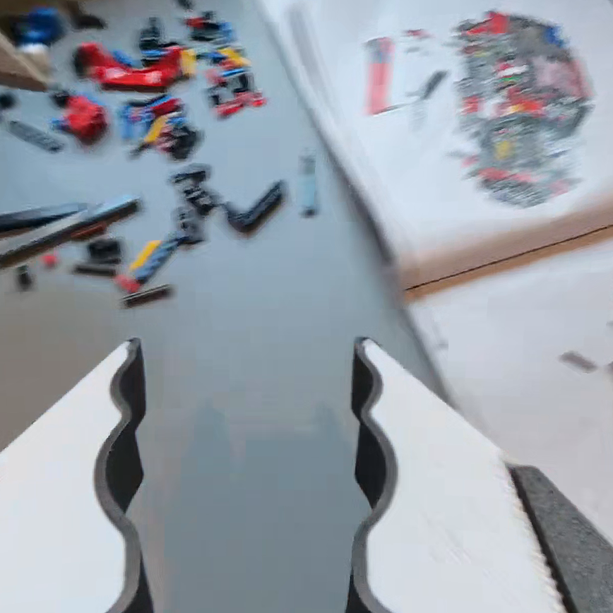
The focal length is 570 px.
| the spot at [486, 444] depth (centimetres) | 10 |
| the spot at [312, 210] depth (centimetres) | 37 |
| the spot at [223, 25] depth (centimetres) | 44 |
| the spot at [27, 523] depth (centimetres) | 7 |
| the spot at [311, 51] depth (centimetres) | 41 |
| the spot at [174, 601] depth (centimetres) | 26 |
